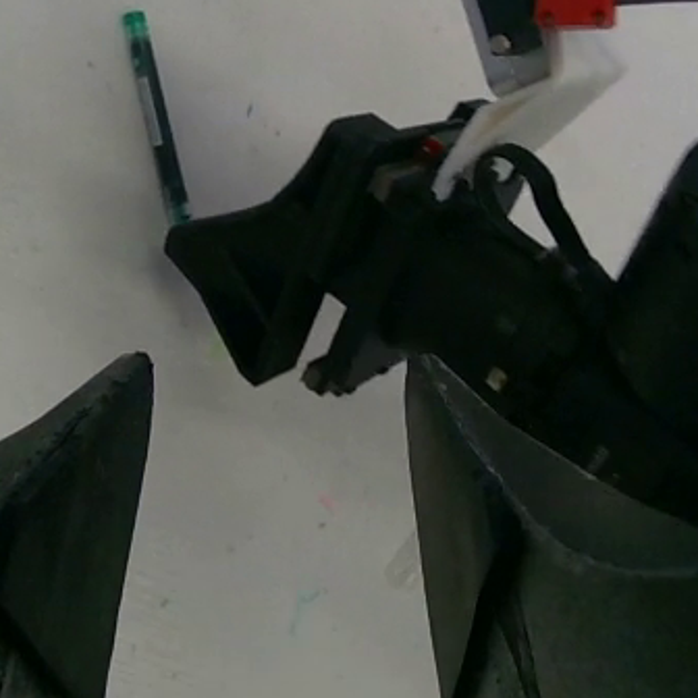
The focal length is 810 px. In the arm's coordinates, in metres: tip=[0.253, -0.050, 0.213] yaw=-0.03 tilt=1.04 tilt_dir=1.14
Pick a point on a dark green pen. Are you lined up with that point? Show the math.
Dark green pen: at (136, 25)
Where the gripper would land if lowered vertically: (6, 327)
Gap right in the picture ~ 0.047 m
Gap up in the picture ~ 0.129 m
Picture right, in the arm's axes = (cos(yaw), sin(yaw)) = (cos(-0.03), sin(-0.03)) = (1.000, -0.030)
Picture up, in the arm's axes = (-sin(yaw), cos(yaw)) = (0.030, 1.000)
Move = gap right * picture right + gap up * picture up = 0.047 * (1.000, -0.030) + 0.129 * (0.030, 1.000) = (0.051, 0.128) m
Target = tip + move = (0.253, -0.050) + (0.051, 0.128) = (0.304, 0.078) m
Length of the move = sqrt(0.051**2 + 0.128**2) = 0.138 m
Lined up (within 0.02 m)? 0.138 >= 0.02, so no
